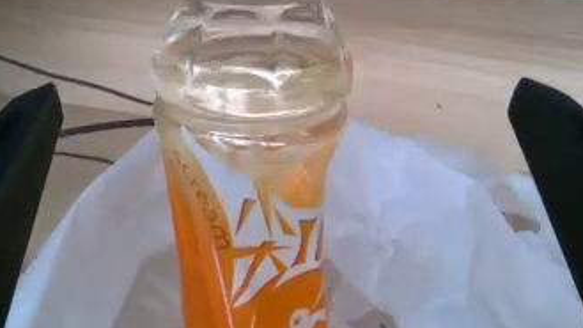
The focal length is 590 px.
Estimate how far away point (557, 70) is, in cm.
41.7
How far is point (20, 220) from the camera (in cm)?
9.9
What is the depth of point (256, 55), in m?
0.165
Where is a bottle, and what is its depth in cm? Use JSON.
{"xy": [252, 62], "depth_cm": 16.5}
